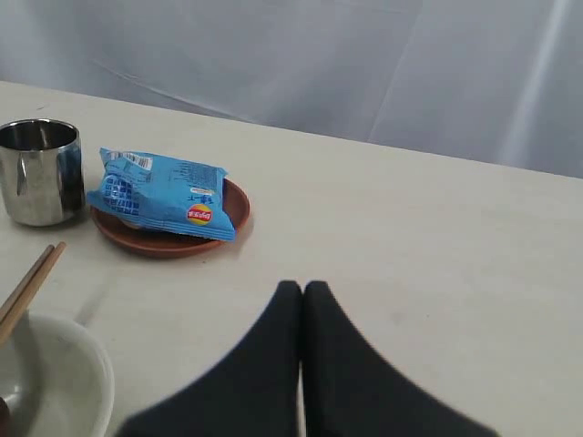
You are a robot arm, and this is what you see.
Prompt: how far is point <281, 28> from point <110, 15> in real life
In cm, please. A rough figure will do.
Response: Looks like 36 cm.

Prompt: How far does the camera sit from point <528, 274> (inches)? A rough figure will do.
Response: Point <528, 274> sits about 18 in away.

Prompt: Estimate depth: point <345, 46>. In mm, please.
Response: I'd say 937 mm.

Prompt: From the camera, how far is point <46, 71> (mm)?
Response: Around 1005 mm.

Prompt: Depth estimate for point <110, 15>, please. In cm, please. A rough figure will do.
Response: Depth: 95 cm.

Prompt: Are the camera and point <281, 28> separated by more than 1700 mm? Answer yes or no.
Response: No

